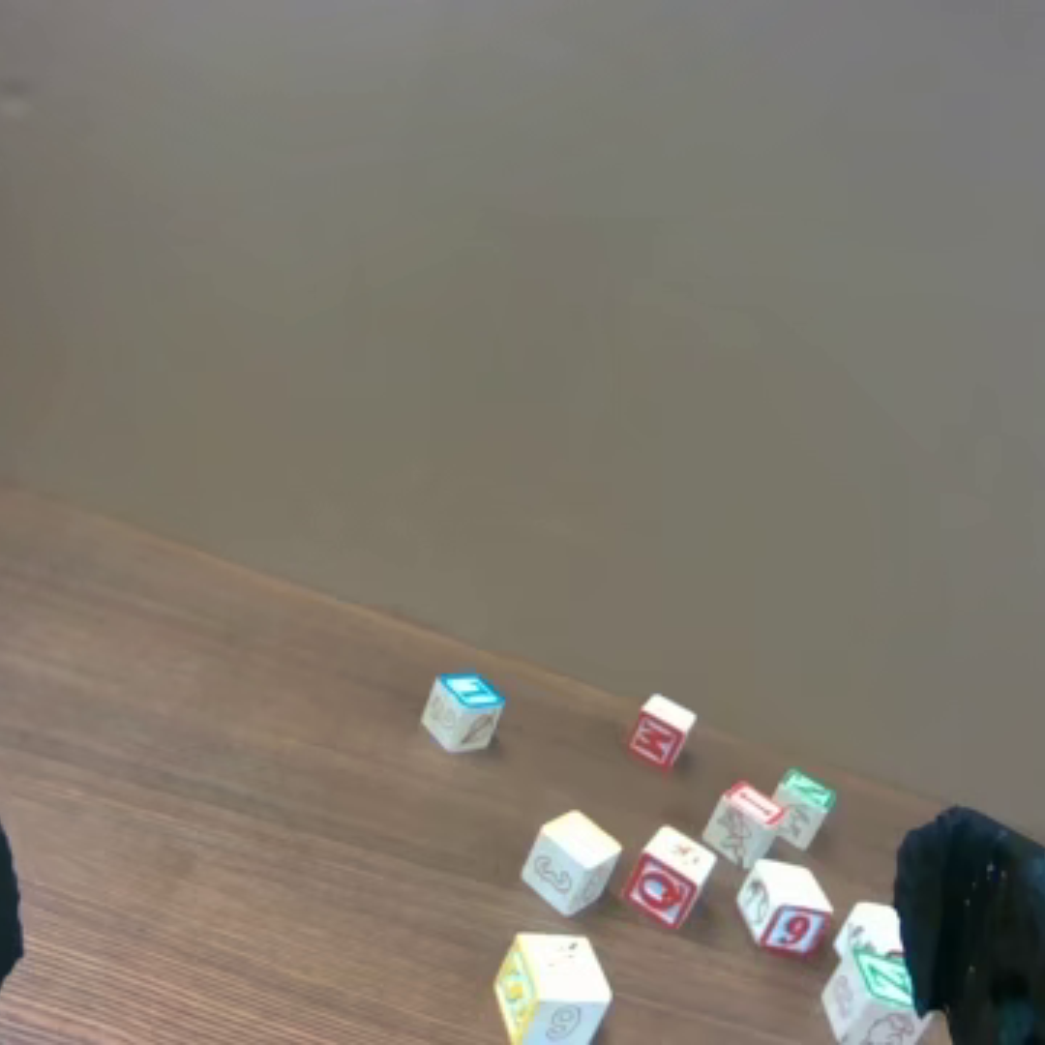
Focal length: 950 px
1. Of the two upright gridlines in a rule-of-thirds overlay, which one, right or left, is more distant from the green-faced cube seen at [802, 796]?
left
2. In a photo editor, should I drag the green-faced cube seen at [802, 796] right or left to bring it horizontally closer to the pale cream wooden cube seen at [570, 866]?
left
